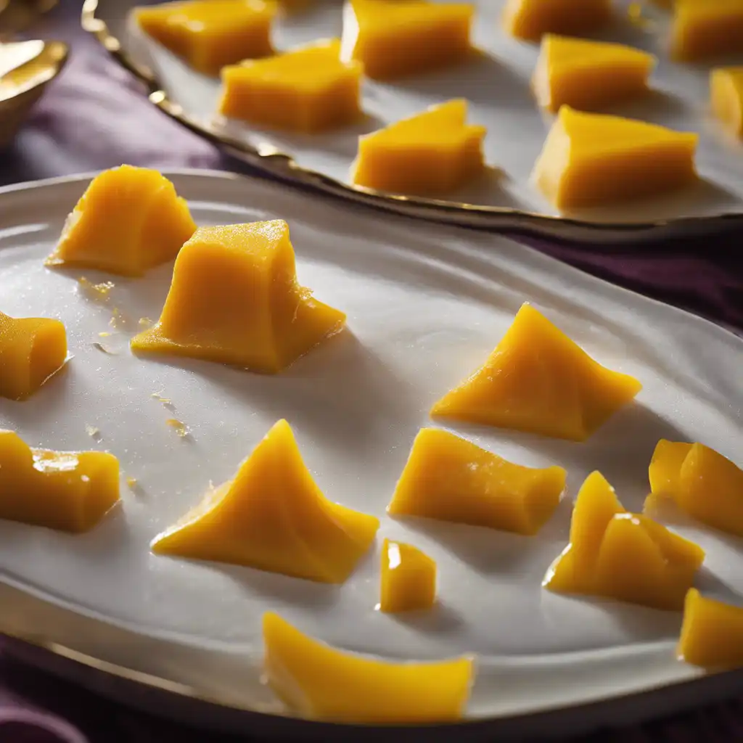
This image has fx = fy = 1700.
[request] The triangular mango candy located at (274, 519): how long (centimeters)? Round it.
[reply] 4 centimetres
